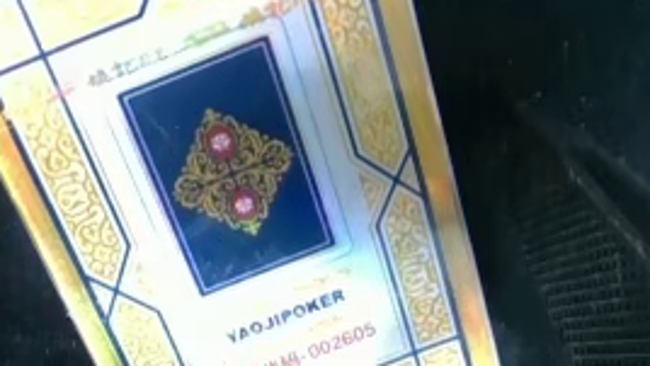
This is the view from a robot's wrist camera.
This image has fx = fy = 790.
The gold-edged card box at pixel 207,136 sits 10.6cm from the camera.
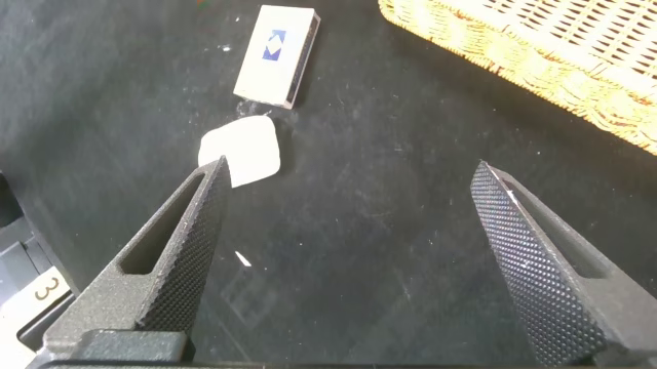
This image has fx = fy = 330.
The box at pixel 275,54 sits 32.9cm from the camera.
